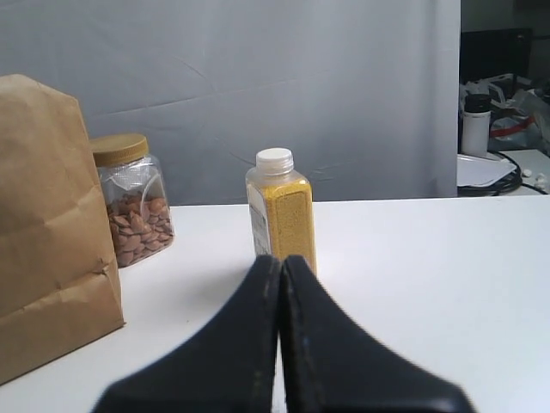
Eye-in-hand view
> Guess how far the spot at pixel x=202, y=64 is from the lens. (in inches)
By my estimate, the spot at pixel x=202, y=64 is 35.9 inches from the camera.
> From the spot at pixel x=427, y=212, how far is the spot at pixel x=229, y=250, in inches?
The actual distance between the spot at pixel x=427, y=212 and the spot at pixel x=229, y=250 is close to 12.2 inches.
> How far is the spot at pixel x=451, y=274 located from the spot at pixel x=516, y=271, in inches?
The segment joining the spot at pixel x=451, y=274 and the spot at pixel x=516, y=271 has a length of 2.8 inches.
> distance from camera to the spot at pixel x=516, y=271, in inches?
The estimated depth of the spot at pixel x=516, y=271 from the camera is 19.5 inches.
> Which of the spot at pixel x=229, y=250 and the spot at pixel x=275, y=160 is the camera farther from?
Ranking the spot at pixel x=229, y=250 and the spot at pixel x=275, y=160 by depth, the farther comes out as the spot at pixel x=229, y=250.
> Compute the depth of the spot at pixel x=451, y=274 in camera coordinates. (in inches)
Relative to the camera, the spot at pixel x=451, y=274 sits at a depth of 19.7 inches.
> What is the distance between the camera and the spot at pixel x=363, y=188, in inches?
By my estimate, the spot at pixel x=363, y=188 is 39.4 inches from the camera.
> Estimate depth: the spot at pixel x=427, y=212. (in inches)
The range from the camera to the spot at pixel x=427, y=212 is 25.9 inches.
